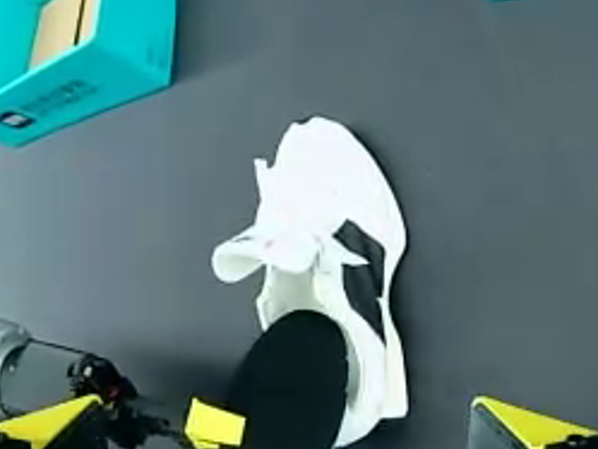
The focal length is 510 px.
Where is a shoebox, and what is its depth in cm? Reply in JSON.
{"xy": [73, 30], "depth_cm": 74.8}
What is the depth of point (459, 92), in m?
0.447
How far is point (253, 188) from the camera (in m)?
0.536
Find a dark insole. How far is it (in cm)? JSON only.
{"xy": [286, 390], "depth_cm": 35.0}
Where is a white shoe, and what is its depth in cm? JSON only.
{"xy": [325, 238], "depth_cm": 39.5}
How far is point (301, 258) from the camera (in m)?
0.345
